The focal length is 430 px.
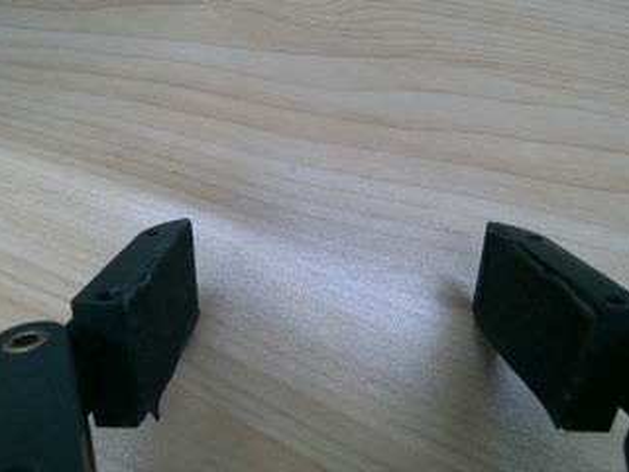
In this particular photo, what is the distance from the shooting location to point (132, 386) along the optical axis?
6.4cm

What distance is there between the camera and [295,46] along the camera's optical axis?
0.495ft

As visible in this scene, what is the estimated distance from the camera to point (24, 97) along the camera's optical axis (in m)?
0.136

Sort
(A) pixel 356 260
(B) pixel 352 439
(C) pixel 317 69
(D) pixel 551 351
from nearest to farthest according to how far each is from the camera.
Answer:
(D) pixel 551 351
(B) pixel 352 439
(A) pixel 356 260
(C) pixel 317 69

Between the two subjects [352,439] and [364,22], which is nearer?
[352,439]

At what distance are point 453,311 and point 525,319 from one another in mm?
31

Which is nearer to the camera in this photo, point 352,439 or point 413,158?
point 352,439

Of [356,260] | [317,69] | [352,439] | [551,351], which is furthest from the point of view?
[317,69]

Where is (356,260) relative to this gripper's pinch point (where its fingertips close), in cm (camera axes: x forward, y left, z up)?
(0.1, -0.6, 0.0)

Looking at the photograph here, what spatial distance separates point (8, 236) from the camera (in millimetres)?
112

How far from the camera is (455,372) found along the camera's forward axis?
101 mm

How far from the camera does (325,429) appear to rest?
0.307ft

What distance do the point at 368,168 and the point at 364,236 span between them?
0.023 metres

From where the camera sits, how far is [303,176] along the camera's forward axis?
125 mm

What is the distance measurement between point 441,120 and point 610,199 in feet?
0.176

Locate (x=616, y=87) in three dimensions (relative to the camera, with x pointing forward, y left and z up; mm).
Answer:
(147, -103, 51)

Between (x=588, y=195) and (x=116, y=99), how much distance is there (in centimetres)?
14.8

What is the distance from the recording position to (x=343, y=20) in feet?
0.520

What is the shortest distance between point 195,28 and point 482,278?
0.132m

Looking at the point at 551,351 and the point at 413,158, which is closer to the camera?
the point at 551,351

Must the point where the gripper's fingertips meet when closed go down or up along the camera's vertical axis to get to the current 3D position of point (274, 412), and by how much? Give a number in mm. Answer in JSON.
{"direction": "down", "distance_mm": 33}

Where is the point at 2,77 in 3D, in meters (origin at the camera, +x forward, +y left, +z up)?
(0.140, 0.105, 0.053)

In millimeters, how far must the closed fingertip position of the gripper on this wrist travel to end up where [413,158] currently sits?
42

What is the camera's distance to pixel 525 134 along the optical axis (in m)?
0.136

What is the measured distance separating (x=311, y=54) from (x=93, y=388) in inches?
4.97

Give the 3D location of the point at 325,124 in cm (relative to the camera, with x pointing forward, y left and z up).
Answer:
(13.4, -0.3, 3.5)

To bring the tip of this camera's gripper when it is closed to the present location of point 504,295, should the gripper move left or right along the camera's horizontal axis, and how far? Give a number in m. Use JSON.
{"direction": "right", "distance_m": 0.031}
